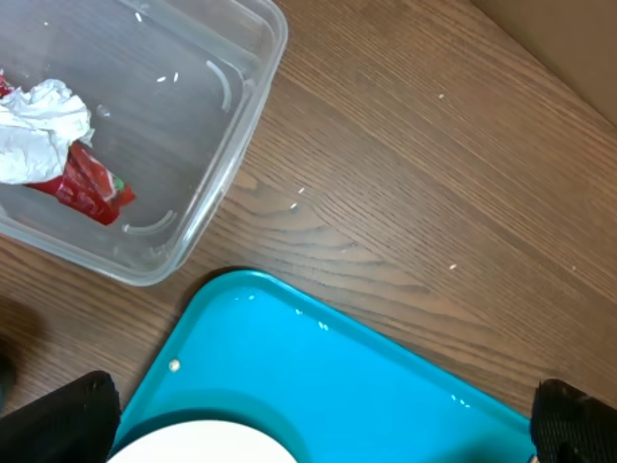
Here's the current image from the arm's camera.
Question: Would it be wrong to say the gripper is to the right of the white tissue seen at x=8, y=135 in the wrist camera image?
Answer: no

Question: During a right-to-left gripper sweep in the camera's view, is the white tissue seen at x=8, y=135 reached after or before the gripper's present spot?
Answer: after

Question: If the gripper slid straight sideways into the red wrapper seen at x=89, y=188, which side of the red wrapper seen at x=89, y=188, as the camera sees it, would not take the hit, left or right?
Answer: left

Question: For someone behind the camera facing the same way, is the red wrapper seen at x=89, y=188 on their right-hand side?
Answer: no

